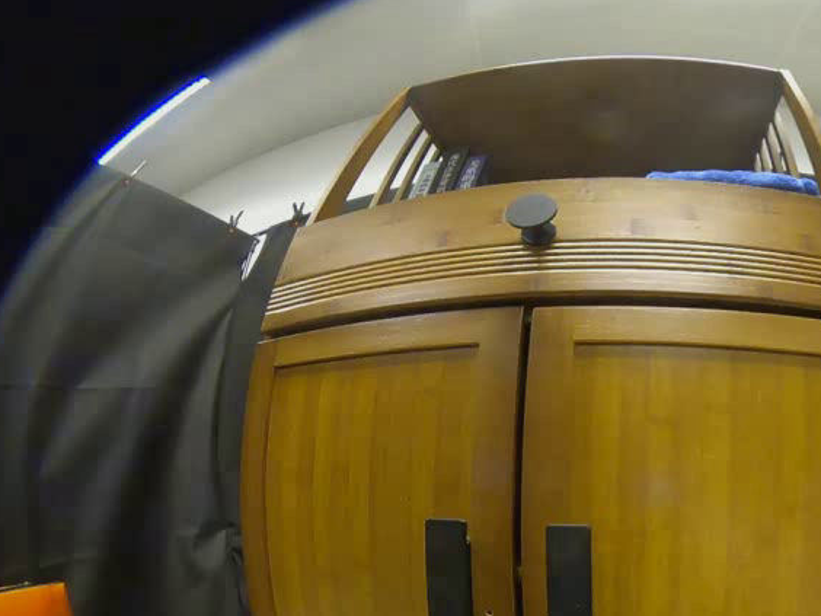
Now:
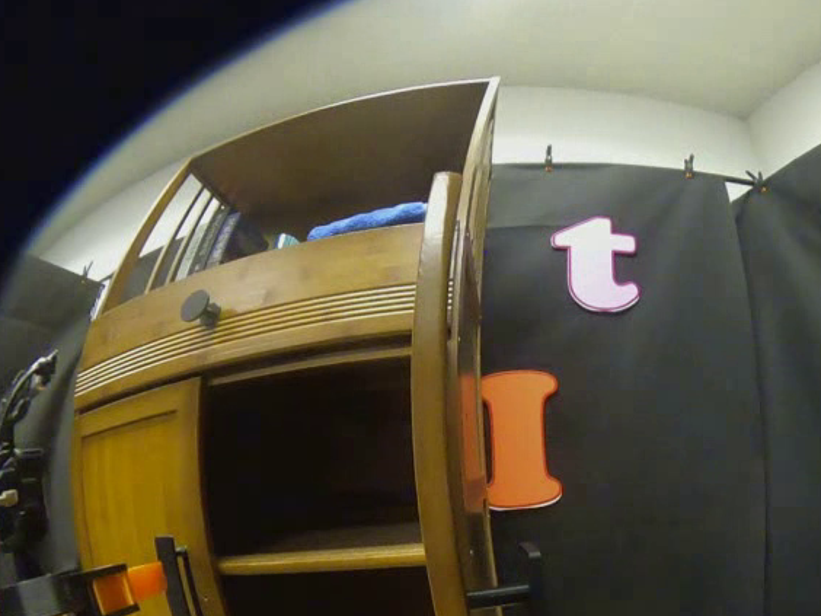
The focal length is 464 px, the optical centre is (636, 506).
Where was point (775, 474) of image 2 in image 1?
out of view
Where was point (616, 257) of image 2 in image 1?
out of view
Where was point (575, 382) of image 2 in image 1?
out of view
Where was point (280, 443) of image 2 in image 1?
hidden
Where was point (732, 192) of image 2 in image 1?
out of view
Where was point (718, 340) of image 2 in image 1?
out of view
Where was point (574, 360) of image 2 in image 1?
out of view
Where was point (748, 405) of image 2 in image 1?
out of view
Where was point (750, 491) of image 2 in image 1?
out of view
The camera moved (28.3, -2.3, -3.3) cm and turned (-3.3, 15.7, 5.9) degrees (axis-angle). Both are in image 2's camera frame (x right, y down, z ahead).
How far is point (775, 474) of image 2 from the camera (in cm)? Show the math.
In image 1: out of view, so can't triangulate
Depth by eye: about 116.5 cm
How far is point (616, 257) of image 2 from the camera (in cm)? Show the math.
In image 1: out of view, so can't triangulate
Depth by eye: about 104.0 cm
